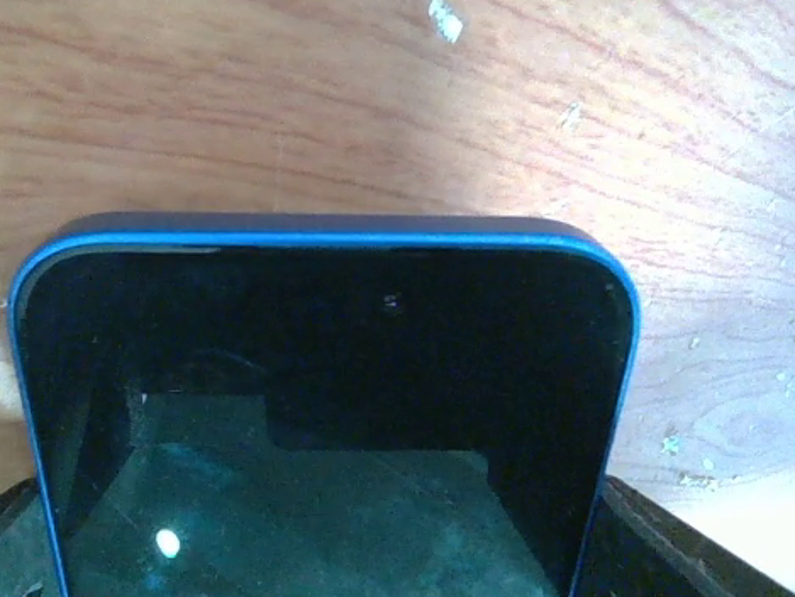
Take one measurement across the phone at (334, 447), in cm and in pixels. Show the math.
Actual size ~ 7.2 cm
Edge pixels: (33, 445), (607, 450)
Size in pixels = sqrt((607 - 33)**2 + (450 - 445)**2) = 574 px
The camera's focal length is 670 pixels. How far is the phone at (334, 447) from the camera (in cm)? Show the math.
Depth = focal length * actual size / size in pixels = 670 * 7.2 / 574 = 8.4 cm
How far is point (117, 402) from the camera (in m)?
0.079
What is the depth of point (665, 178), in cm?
12.6
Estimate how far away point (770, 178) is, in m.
0.144
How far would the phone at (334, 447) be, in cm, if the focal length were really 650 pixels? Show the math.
Depth = focal length * actual size / size in pixels = 650 * 7.2 / 574 = 8.2 cm
